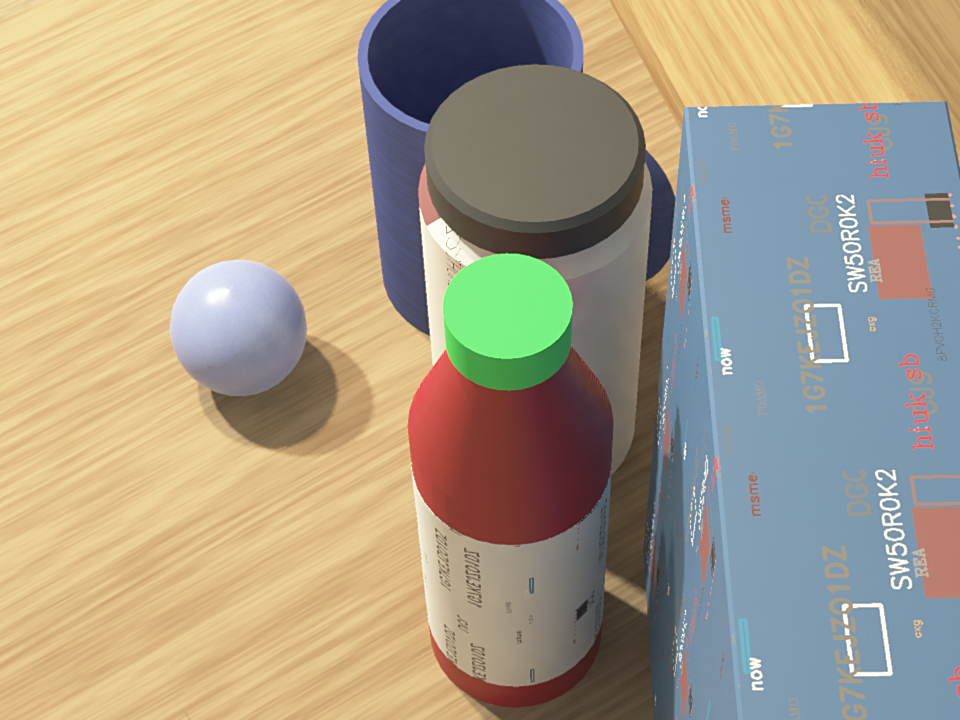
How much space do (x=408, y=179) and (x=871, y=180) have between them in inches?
7.76

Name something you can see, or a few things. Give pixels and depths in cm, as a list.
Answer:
- ball (238, 327): 59.1 cm

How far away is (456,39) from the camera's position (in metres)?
0.603

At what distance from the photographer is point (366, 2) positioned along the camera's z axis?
2.379 ft

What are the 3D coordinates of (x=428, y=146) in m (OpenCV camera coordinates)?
(-0.014, -0.056, 0.498)

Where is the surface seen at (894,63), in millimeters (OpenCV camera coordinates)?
(149, -107, 679)

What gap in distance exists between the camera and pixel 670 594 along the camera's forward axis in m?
0.484

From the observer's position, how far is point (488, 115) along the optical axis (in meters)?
0.503

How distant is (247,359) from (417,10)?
12.1cm

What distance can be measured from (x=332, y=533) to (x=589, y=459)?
151 mm

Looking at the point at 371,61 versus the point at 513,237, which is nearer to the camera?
the point at 513,237

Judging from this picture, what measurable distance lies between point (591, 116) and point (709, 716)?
0.179m

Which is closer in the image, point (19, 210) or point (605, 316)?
point (605, 316)

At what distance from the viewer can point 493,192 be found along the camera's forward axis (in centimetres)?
48.8

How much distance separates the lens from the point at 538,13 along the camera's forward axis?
58.3 cm

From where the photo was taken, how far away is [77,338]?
639 mm

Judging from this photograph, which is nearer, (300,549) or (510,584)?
(510,584)

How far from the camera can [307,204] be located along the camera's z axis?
0.669m
